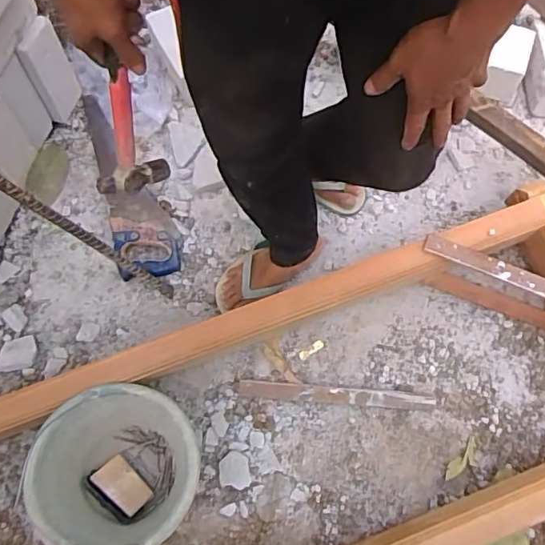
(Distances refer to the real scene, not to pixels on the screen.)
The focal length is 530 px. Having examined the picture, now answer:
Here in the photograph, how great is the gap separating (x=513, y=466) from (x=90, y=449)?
2.511 feet

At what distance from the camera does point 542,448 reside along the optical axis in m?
0.972

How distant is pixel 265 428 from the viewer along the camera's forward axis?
988mm

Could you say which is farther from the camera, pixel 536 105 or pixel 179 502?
pixel 536 105

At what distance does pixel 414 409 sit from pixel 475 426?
0.387ft

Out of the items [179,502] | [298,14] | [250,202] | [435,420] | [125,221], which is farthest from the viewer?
[125,221]

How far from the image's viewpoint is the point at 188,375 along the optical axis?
3.310 feet

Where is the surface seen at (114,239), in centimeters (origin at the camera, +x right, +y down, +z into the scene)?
(-32.3, -6.6, 108.8)

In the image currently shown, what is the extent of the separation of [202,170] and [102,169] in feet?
0.722

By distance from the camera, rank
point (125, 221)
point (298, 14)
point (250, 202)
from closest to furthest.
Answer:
point (298, 14), point (250, 202), point (125, 221)

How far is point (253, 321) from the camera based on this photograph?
0.908m

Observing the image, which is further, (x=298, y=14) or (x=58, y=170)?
(x=58, y=170)

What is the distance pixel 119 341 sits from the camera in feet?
3.400

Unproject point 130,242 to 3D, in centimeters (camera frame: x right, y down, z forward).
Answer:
(-28.9, -6.2, 108.9)

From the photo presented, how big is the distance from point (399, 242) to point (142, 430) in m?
0.635

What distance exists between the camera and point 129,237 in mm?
1089

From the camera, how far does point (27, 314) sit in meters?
1.039

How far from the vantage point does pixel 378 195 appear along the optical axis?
1.139 metres

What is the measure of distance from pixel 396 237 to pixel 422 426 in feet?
1.276

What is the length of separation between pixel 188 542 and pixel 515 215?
2.668 ft

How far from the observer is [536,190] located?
0.971 meters

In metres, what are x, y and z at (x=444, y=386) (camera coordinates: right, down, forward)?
(0.333, 0.220, 1.011)
